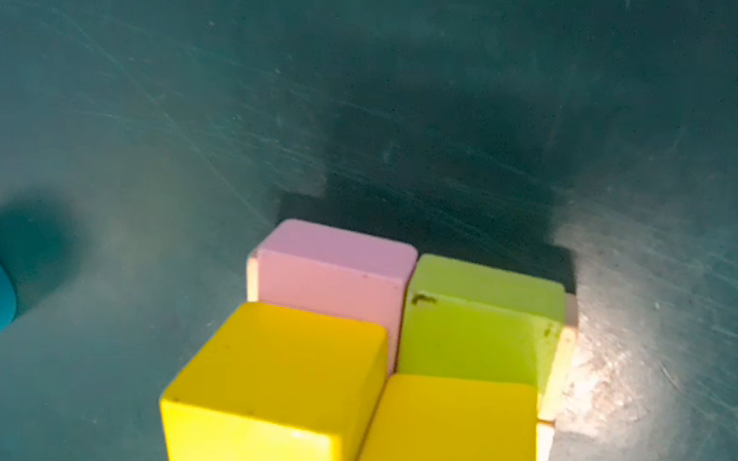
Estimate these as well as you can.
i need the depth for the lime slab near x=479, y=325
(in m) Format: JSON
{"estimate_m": 0.106}
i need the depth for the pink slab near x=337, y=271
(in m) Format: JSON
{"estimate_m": 0.111}
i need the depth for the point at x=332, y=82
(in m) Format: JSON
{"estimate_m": 0.129}
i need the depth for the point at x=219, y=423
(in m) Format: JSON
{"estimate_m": 0.093}
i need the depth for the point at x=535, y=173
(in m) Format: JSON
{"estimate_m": 0.123}
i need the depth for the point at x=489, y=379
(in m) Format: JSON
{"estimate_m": 0.109}
